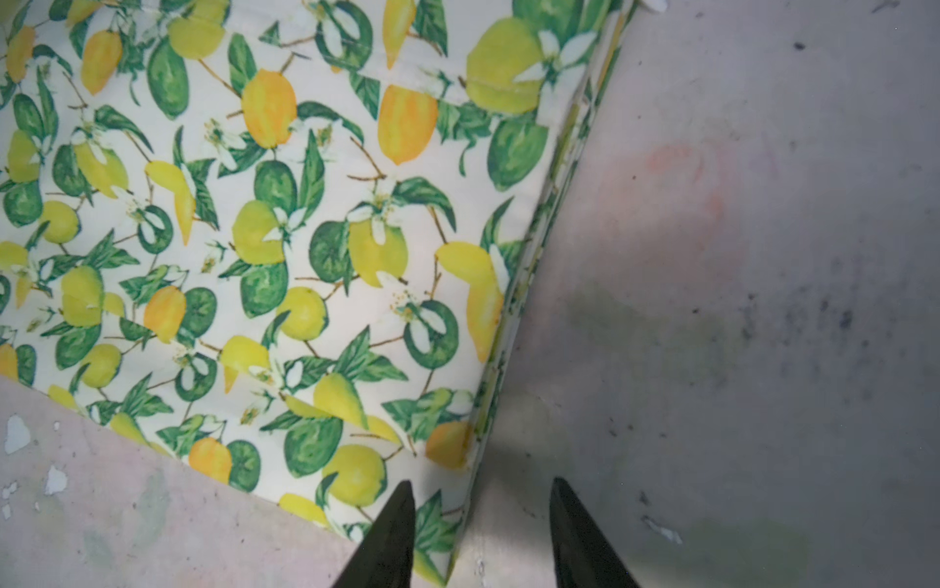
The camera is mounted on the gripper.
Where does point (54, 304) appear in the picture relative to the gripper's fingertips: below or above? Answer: Above.
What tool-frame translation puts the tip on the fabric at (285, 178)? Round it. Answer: 0.07 metres left, 0.07 metres up and 0.06 metres forward.
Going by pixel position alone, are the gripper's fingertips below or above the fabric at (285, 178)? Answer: Below.
